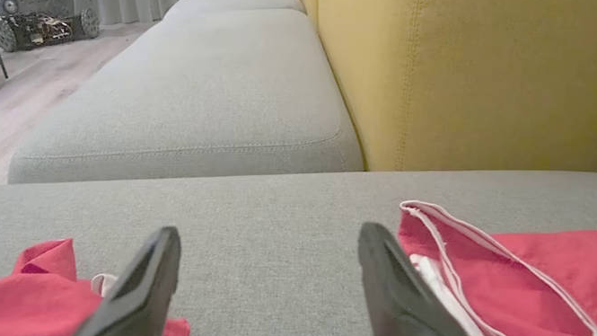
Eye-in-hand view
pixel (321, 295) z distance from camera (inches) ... 11.9
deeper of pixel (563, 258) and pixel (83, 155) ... pixel (83, 155)
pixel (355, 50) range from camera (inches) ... 30.9
